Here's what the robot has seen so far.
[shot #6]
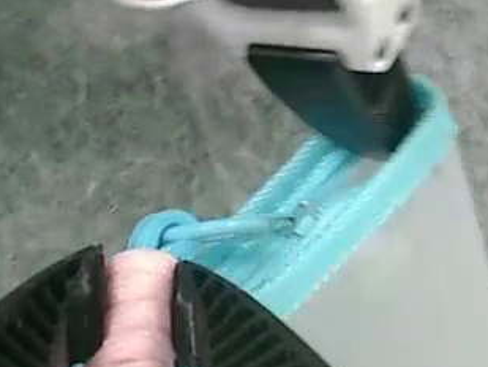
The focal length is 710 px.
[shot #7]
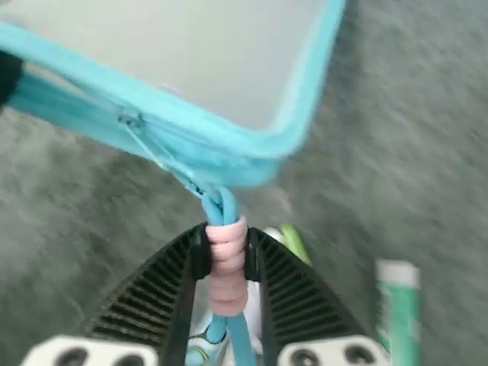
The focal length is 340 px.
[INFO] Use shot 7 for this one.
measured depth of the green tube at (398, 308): 19.7 cm
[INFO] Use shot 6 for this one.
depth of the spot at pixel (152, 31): 27.0 cm
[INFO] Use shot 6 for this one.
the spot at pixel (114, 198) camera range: 25.9 cm
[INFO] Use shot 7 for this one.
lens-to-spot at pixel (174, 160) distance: 13.7 cm
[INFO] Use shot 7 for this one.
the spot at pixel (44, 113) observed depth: 13.8 cm
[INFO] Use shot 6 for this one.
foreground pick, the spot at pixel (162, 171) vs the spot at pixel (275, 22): the spot at pixel (275, 22)
